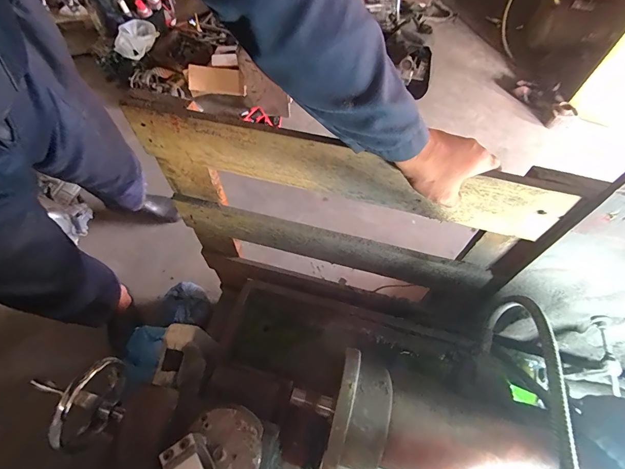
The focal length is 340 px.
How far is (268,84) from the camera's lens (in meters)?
1.611

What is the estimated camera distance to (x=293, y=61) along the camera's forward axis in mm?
275

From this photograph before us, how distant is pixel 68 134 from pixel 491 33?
255.6 centimetres

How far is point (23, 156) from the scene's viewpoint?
48.5cm

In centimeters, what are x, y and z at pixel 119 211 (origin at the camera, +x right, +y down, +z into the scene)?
(-79.3, -9.4, 139.4)

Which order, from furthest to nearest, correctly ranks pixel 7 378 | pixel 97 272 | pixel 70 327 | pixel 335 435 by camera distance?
pixel 70 327 > pixel 7 378 > pixel 97 272 > pixel 335 435

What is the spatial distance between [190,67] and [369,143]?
5.479 ft

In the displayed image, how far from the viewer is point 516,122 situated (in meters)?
1.838

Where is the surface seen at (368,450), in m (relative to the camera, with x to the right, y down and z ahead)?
(0.060, 0.232, 0.367)

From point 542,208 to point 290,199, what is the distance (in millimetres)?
1172

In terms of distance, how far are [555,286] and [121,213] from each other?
1.464 meters

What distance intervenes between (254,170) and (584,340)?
0.674 meters

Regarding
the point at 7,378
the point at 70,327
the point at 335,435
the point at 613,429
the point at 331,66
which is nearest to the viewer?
the point at 331,66

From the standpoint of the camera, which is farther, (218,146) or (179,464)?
(218,146)

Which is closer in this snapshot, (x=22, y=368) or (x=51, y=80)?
(x=51, y=80)

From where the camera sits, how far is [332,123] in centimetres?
35.4

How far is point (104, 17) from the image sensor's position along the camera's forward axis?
6.212 ft

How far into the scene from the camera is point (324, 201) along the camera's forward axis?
1497 millimetres

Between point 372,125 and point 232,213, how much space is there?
0.386 meters

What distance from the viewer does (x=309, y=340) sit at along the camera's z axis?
2.307ft

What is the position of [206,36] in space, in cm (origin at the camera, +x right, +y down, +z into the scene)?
(-63.1, -118.4, 202.1)

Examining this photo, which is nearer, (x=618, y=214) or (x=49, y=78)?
(x=618, y=214)

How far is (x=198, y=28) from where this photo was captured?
2.038m
